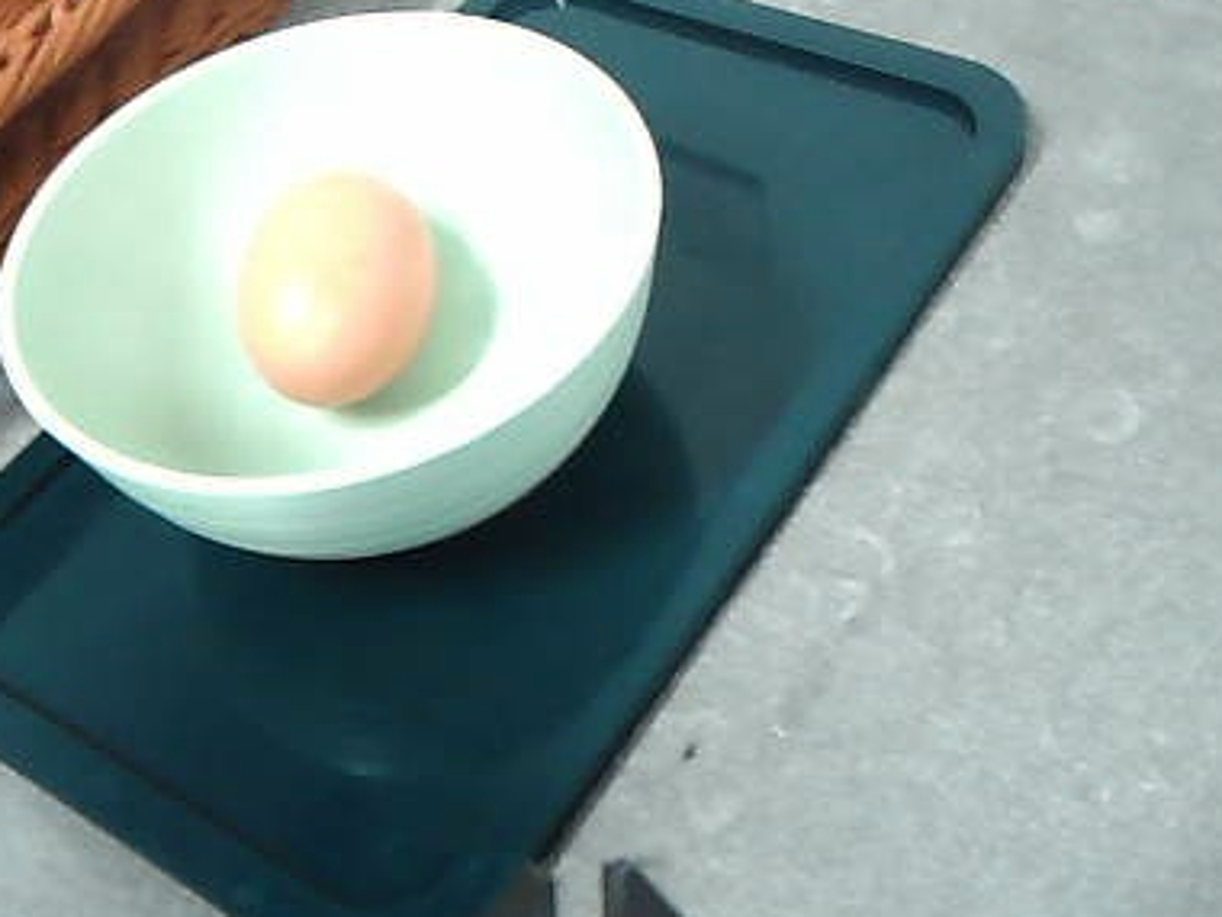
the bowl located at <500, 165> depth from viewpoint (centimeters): 33.0
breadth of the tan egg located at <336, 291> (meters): 0.045
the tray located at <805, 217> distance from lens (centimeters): 35.2
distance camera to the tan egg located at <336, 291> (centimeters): 30.9
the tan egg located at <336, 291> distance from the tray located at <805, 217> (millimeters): 118
